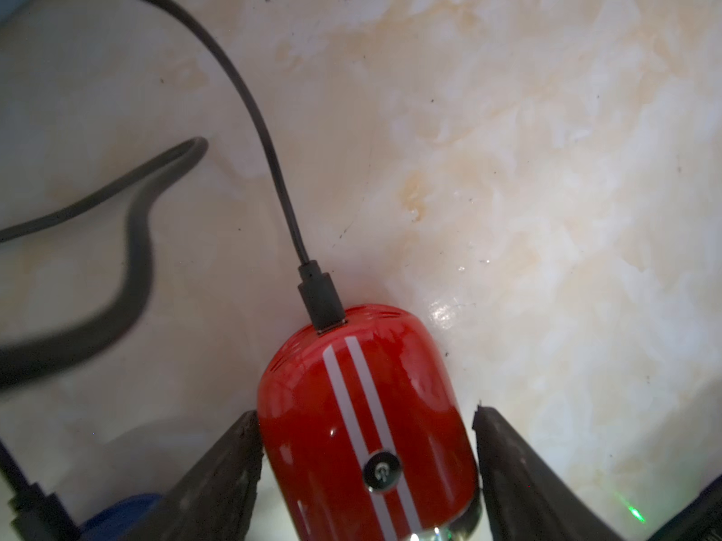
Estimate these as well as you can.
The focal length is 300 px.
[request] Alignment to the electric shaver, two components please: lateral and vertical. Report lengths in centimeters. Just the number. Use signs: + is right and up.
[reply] 0.0, 2.4
